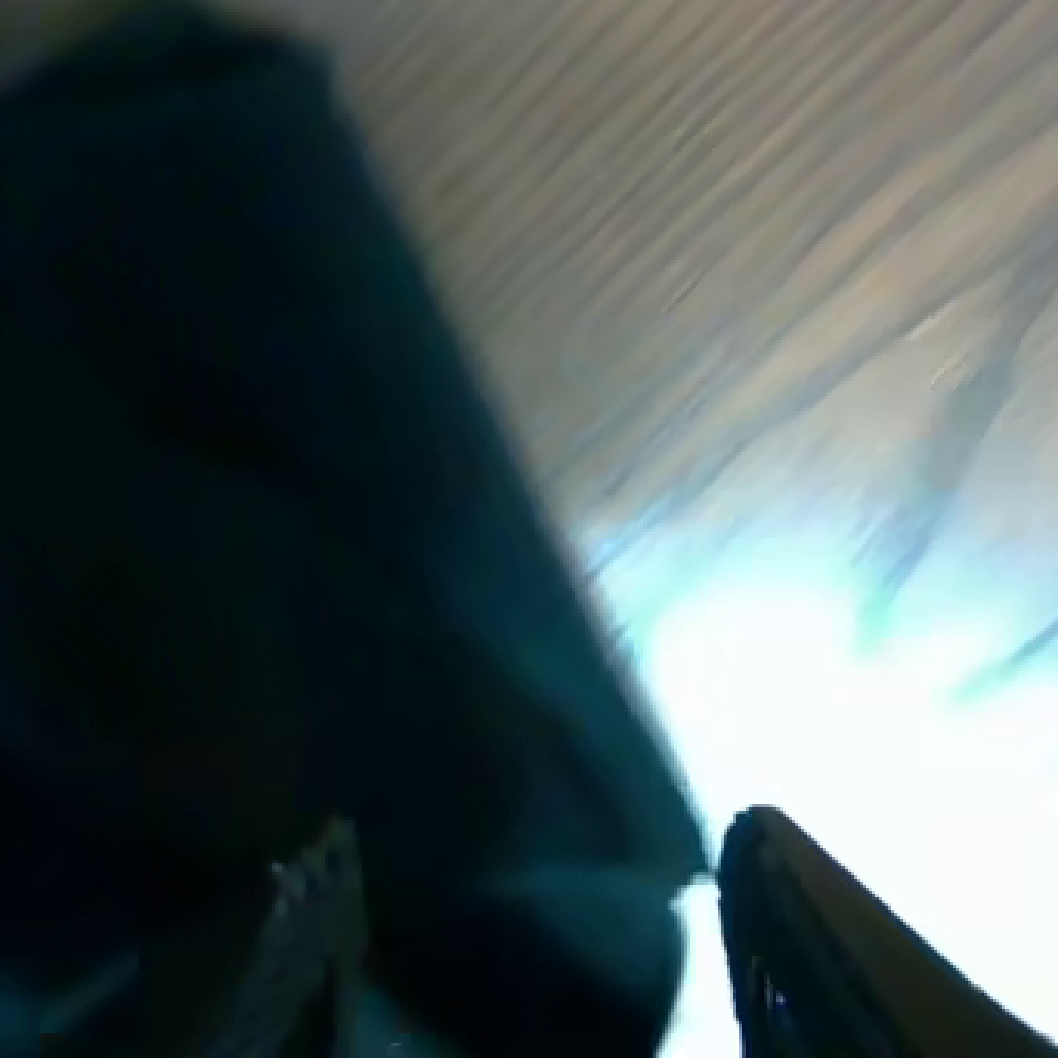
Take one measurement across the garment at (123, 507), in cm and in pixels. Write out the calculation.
Physical size ≈ 17.1 cm
Endpoints: (123, 17), (123, 951)
Size in pixels = 951 - 17 = 934 px
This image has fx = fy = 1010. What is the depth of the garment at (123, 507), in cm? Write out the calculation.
Depth = focal length * physical size / size in pixels = 1010 * 17.1 / 934 = 18.5 cm
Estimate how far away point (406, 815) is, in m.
0.190
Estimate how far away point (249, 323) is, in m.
0.181
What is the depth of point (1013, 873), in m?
0.196
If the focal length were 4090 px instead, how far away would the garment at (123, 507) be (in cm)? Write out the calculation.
Depth = focal length * physical size / size in pixels = 4090 * 17.1 / 934 = 74.9 cm
